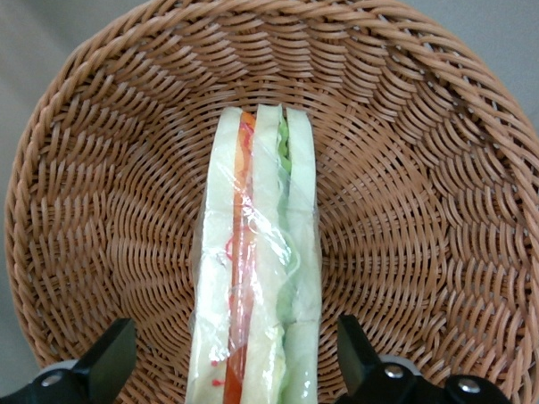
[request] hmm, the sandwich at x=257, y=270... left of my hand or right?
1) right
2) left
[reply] 1)
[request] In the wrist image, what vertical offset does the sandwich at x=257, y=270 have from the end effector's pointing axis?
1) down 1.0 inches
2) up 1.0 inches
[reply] 2)
